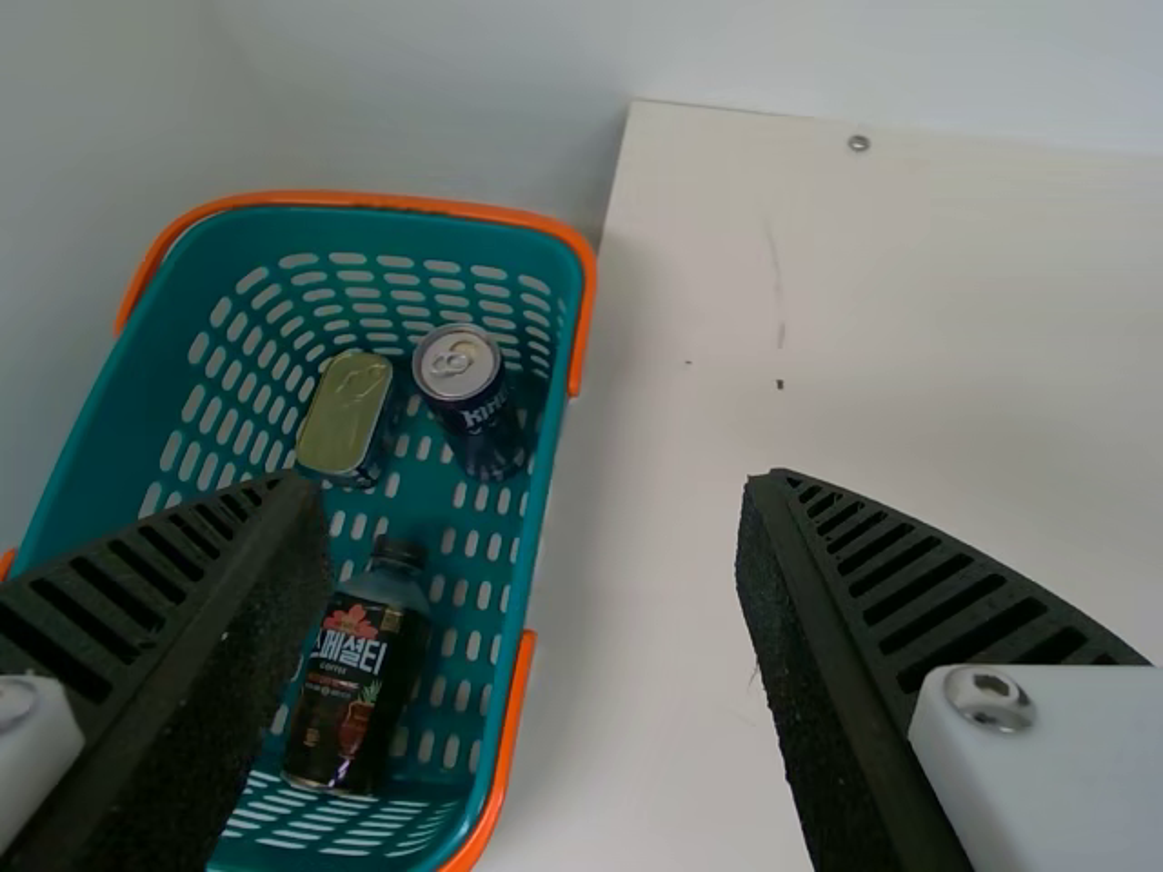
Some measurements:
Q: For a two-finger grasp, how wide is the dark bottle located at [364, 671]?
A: My estimate is 7.1 cm.
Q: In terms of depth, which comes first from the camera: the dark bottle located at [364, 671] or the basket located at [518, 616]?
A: The basket sits closer.
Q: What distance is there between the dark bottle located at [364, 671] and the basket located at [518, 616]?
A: approx 18.0 cm
